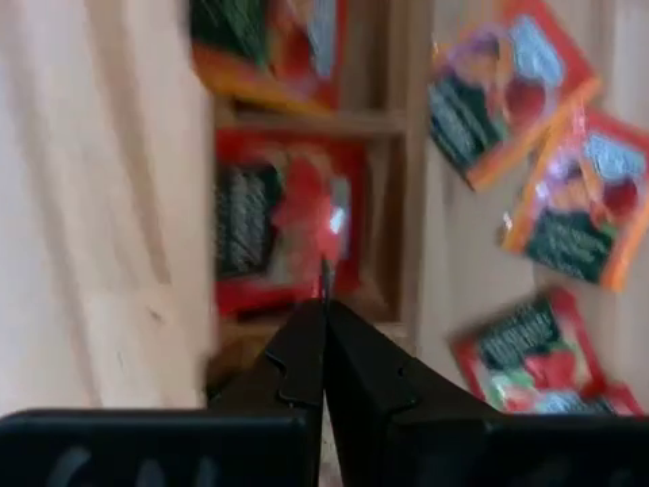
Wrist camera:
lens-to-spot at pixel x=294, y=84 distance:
0.16 m.
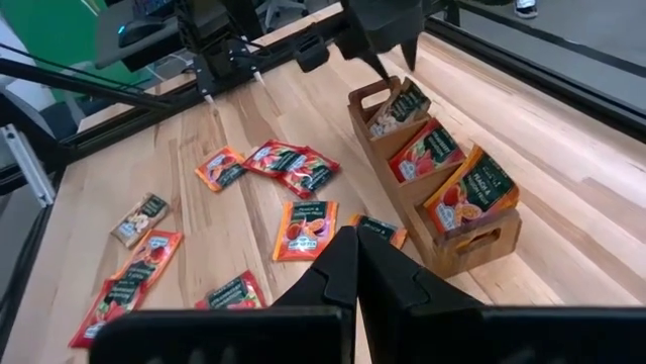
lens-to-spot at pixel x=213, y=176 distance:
0.48 m.
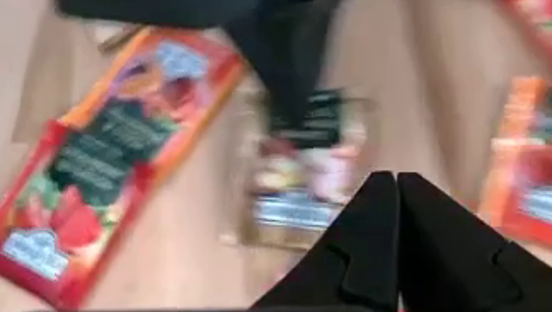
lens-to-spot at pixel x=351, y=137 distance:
0.27 m.
